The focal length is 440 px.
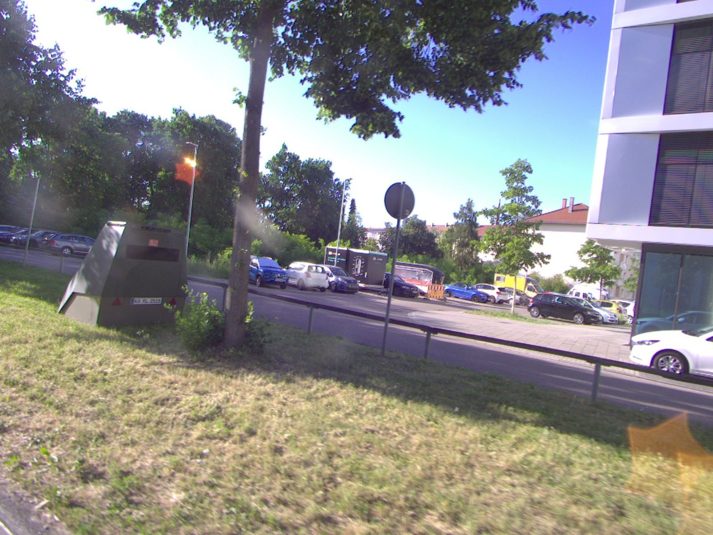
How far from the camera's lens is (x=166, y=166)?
6688 centimetres

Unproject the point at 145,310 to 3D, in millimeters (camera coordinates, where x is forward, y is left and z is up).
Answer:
(7449, 3571, -697)

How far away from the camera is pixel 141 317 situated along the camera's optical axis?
24.4 feet

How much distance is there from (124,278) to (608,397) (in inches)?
316

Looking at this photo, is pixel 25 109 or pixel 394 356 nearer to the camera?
pixel 394 356

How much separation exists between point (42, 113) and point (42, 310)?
6101 mm

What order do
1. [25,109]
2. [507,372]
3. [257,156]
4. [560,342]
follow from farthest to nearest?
[560,342] → [25,109] → [507,372] → [257,156]

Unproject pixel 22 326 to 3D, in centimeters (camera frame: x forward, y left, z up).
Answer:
(648, 493, -83)

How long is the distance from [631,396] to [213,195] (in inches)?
2686

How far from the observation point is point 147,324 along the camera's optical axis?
7556 mm

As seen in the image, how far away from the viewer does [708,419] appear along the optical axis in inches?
256

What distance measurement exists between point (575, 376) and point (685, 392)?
7.46 feet

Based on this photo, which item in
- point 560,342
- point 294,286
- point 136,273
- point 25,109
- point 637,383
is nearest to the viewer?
point 136,273

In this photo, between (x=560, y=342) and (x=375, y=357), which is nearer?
(x=375, y=357)

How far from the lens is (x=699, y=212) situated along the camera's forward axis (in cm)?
1360

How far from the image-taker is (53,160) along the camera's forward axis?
6184 cm

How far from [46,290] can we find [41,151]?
60.1m

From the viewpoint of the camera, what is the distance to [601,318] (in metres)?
24.0

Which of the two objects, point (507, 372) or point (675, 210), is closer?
point (507, 372)

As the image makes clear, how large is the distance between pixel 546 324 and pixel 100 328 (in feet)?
63.2

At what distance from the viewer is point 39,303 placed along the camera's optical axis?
850 centimetres

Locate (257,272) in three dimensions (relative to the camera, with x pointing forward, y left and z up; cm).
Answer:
(2316, 523, -25)

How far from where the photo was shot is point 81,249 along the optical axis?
29.2 m
